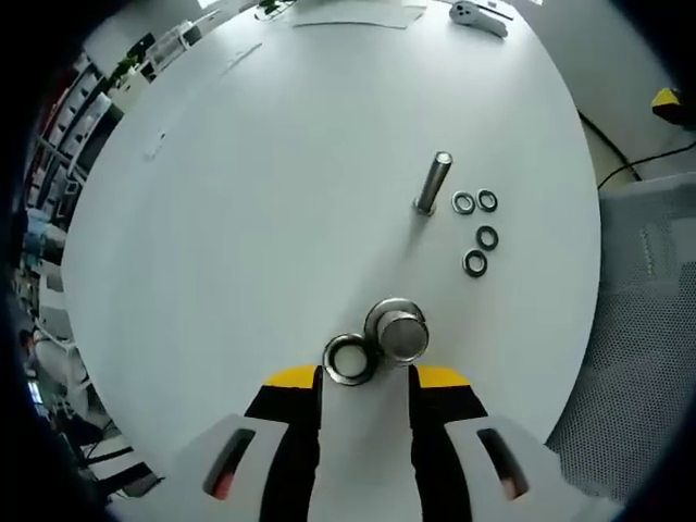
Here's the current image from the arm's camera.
Say which is more distant from the camera: the round white table at (272, 196) or the thicker metal stud at (398, 333). The round white table
Does the slim threaded stud at (433, 183) fall at a range of less than 30 cm from the camera? True or false? True
At what distance from the camera does the point at (368, 162) appear? 17.5 cm
Of the point at (533, 168) and the point at (499, 322), which is a longer way from the camera? The point at (533, 168)
How far apart, point to point, are the thicker metal stud at (398, 333) and the round white table at (272, 196)? 15.0 cm
Can you tell how far the point at (200, 219) is from the camera? 17.8 cm
Which is nearer to the camera, would you say: the point at (543, 343) or the point at (178, 194)? The point at (543, 343)
How far away from the viewer does the point at (370, 157) sit? 17.6 cm
